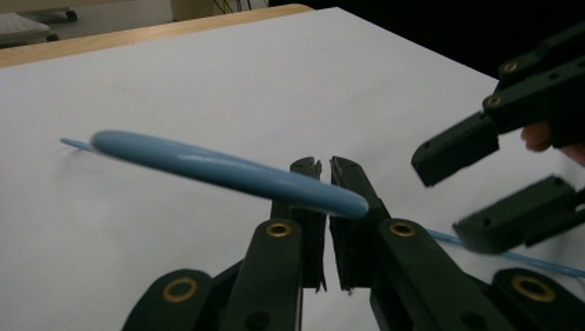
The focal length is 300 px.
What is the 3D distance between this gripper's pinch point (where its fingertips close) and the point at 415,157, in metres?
0.07

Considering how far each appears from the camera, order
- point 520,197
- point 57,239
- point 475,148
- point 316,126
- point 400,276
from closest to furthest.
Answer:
point 400,276
point 520,197
point 475,148
point 57,239
point 316,126

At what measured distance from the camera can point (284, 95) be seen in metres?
0.34

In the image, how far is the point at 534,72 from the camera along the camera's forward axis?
0.15 meters

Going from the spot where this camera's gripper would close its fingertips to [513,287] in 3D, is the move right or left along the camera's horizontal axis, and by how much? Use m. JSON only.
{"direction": "right", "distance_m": 0.033}

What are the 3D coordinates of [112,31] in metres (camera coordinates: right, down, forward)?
(-0.998, -0.745, 1.641)

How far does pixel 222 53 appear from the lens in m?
0.39

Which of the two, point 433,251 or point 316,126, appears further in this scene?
point 316,126

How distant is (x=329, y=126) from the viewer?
1.004 ft

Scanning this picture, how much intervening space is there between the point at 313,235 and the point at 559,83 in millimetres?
133

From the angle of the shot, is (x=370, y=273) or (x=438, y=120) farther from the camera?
(x=438, y=120)

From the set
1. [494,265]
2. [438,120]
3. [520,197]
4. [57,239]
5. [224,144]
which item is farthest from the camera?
[438,120]

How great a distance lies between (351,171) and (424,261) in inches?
1.65

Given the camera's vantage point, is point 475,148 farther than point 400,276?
Yes

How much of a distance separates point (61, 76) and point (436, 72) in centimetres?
46.6

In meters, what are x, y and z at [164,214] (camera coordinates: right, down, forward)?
(-0.090, 0.034, 0.209)

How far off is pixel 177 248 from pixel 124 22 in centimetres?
200.0

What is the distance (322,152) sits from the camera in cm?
27.7

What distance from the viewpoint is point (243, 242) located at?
0.663 feet

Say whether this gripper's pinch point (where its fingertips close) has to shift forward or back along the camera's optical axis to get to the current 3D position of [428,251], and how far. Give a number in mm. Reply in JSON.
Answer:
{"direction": "back", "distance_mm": 49}

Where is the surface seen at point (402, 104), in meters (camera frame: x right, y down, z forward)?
(0.129, -0.073, 0.354)

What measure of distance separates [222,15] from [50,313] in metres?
0.51

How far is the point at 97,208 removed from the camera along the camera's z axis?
0.20 metres

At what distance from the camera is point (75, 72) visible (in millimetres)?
317

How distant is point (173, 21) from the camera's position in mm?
1843

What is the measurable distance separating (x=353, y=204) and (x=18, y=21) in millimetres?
1926

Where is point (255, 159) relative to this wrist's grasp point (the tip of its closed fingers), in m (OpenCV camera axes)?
(-0.041, -0.013, 0.145)
